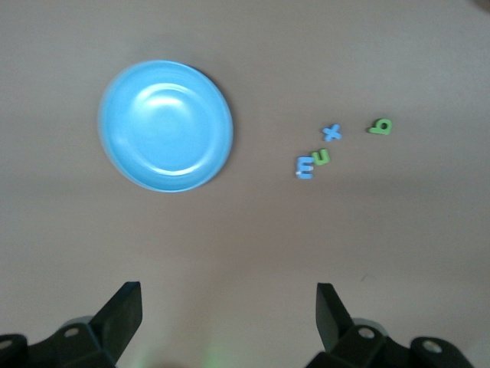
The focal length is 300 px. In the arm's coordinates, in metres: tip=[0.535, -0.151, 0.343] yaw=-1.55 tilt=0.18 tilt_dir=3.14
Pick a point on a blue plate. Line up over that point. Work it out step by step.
Blue plate: at (165, 126)
Spot straight below the gripper: (241, 169)
Gap right in the picture ≈ -0.120 m
Gap up in the picture ≈ 0.072 m
Picture right, in the arm's axes = (cos(yaw), sin(yaw)) = (cos(-1.55), sin(-1.55)) = (0.021, -1.000)
Picture up, in the arm's axes = (-sin(yaw), cos(yaw)) = (1.000, 0.021)
Move = gap right × picture right + gap up × picture up = -0.120 × (0.021, -1.000) + 0.072 × (1.000, 0.021) = (0.069, 0.122) m
Goal = tip + move = (0.535, -0.151) + (0.069, 0.122) = (0.604, -0.029) m
Distance to move = √(0.069² + 0.122²) = 0.140 m
Lined up already (within 0.02 m)? 0.140 ≥ 0.02, so no
